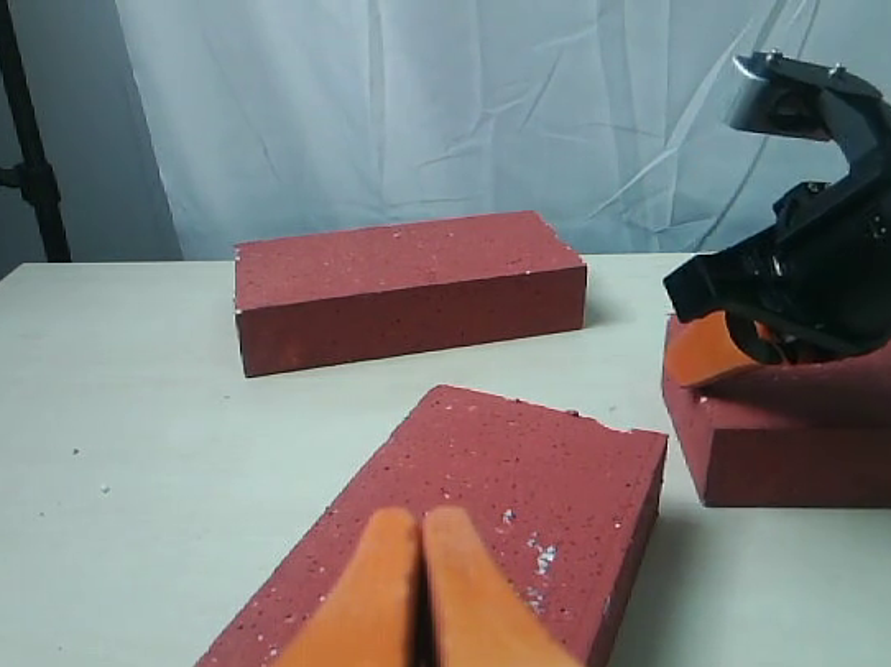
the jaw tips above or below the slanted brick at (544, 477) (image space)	below
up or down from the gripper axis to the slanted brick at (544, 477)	down
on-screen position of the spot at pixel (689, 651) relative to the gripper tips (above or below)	below
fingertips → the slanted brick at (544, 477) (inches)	9.6
